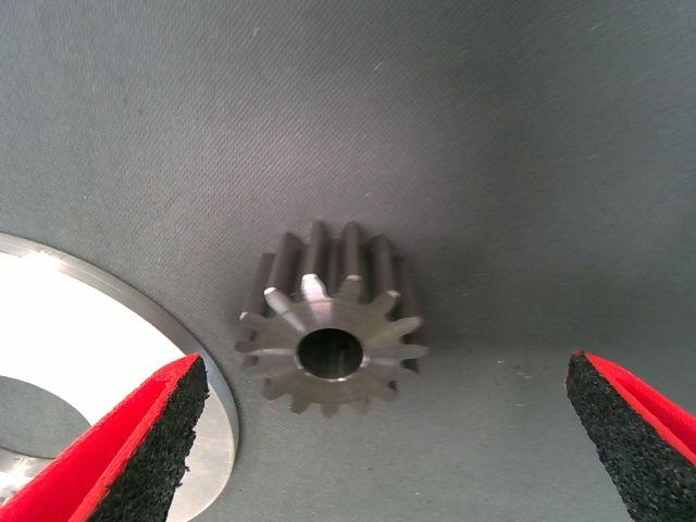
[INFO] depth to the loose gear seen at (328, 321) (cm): 8.5
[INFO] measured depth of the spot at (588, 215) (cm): 10.0
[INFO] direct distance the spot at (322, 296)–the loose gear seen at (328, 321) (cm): 0.6
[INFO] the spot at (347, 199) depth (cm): 9.8
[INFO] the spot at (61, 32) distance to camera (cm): 8.0
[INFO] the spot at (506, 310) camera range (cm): 11.4
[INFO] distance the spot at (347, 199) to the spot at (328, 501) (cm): 12.4
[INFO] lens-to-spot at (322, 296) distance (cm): 8.2
